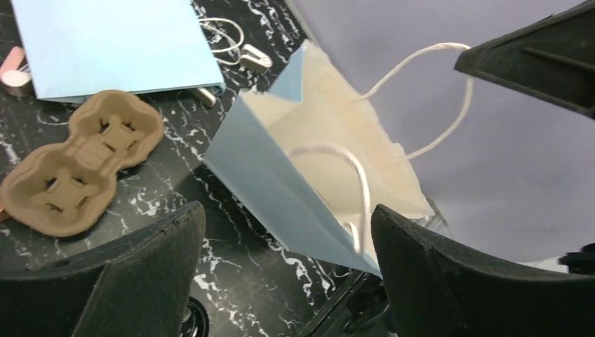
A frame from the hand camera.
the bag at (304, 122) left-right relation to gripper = right
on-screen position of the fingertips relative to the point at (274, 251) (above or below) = above
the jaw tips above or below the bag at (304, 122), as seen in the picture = below
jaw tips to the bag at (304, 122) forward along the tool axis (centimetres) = 12.2
